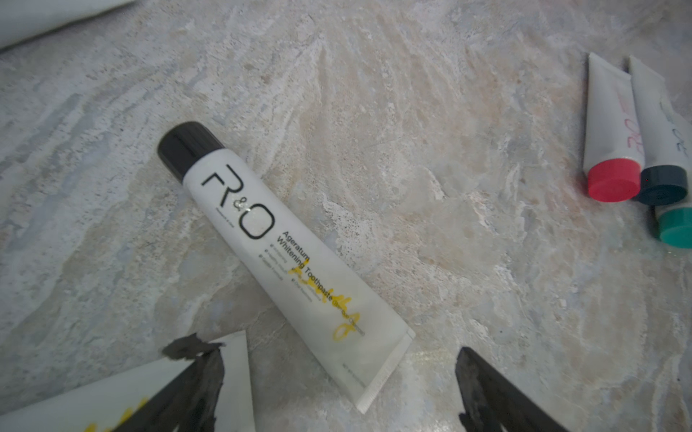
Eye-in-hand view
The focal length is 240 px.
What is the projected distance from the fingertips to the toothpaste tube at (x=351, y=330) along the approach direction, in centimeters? ~1.5 centimeters
